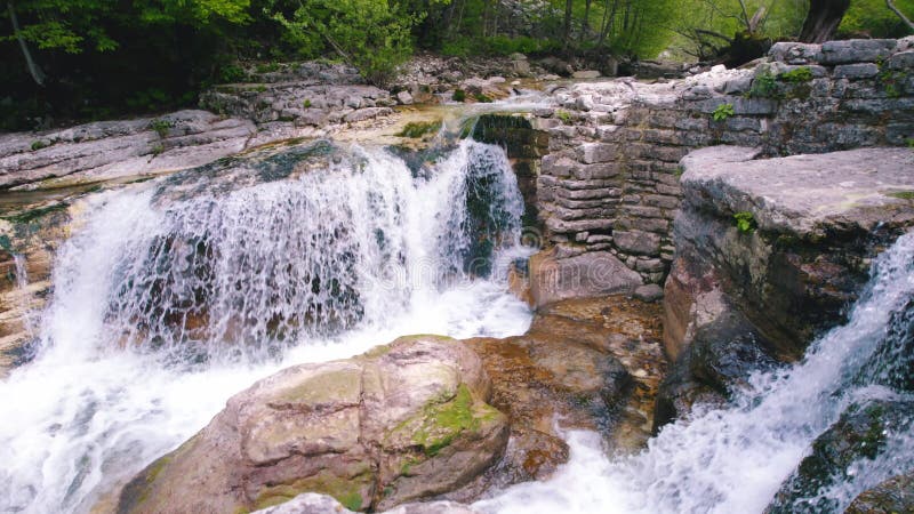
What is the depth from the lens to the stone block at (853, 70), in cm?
435.5
